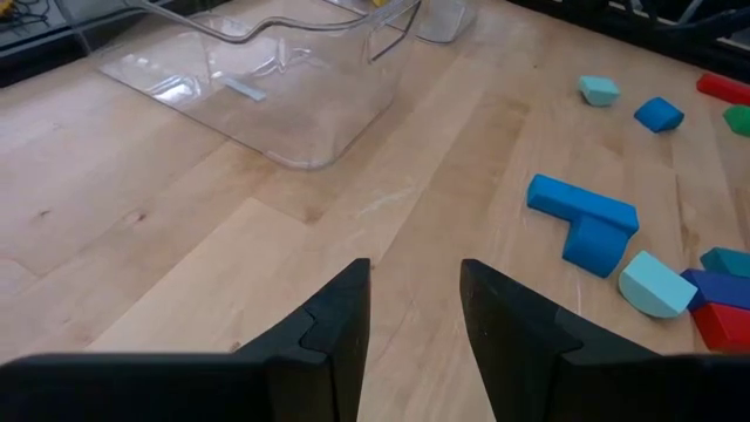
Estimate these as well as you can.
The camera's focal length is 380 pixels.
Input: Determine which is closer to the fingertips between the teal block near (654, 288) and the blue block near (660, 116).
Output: The teal block
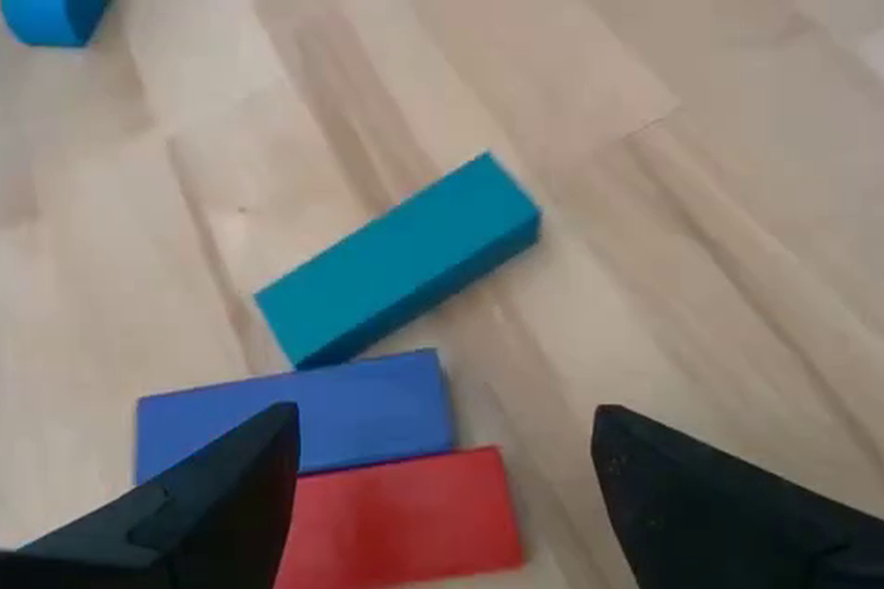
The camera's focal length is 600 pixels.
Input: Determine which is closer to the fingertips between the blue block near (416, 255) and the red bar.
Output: The red bar
